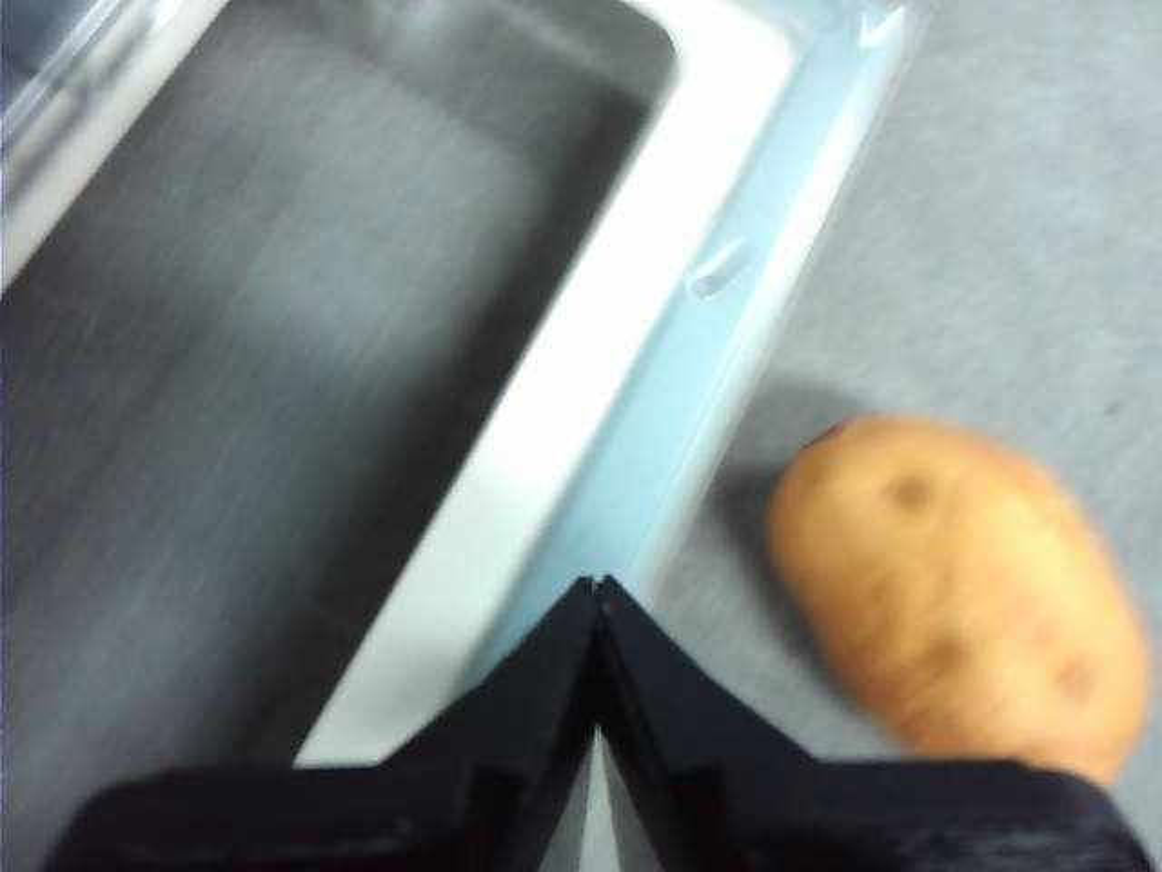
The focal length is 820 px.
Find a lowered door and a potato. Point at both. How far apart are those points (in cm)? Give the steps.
Lowered door: pixel (271, 364), depth ~ 19.4 cm
Potato: pixel (955, 589), depth ~ 17.5 cm
Gap across the image ~ 16.0 cm
Depth gap = 19.4 - 17.5 = 1.9 cm
Distance = sqrt(gap across the image**2 + depth gap**2) = sqrt(16.0**2 + 1.9**2) = 16.1 cm
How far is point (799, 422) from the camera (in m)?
0.220
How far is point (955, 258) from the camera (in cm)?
23.6
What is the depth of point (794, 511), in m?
0.189
